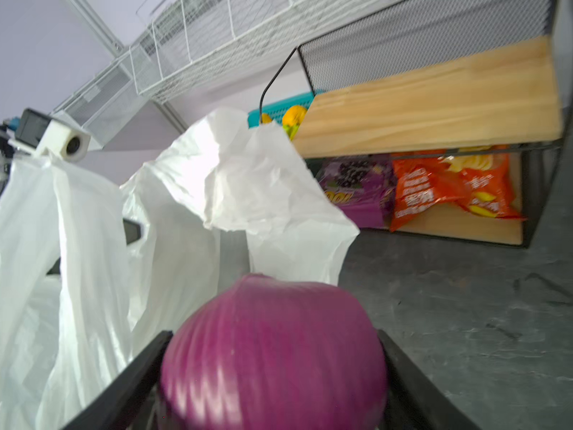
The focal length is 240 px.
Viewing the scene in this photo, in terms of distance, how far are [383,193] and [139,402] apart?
0.357 metres

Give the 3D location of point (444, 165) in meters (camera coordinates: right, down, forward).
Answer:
(0.227, -0.068, 0.365)

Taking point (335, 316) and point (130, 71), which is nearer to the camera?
point (335, 316)

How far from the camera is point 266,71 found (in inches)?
23.43

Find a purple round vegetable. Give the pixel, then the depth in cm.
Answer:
(270, 357), 6.0 cm

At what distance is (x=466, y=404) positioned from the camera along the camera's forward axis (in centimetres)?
27.2

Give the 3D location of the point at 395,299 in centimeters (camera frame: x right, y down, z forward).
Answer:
(15.1, 11.1, 35.5)

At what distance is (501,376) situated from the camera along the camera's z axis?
273mm

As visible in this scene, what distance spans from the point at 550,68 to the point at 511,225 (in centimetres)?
16.9

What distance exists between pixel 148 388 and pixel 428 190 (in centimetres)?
36.9

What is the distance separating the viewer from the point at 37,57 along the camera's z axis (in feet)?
1.793

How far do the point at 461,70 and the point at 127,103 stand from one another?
0.689m

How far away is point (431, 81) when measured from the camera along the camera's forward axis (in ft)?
1.049

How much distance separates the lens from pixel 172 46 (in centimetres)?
60.1

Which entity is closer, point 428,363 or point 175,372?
point 175,372

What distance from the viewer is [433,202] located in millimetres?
343

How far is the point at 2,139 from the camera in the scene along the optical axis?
0.195 metres

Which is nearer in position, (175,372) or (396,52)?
(175,372)
